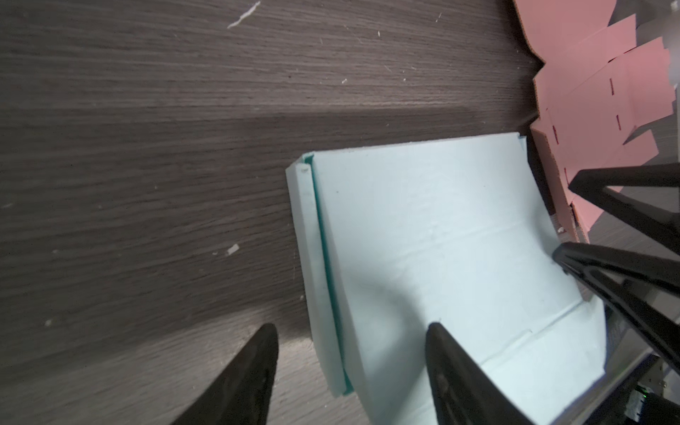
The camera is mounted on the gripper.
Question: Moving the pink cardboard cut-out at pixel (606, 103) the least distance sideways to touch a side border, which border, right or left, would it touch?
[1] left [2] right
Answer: 2

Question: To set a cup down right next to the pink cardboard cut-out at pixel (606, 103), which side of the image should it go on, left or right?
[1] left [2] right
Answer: 2

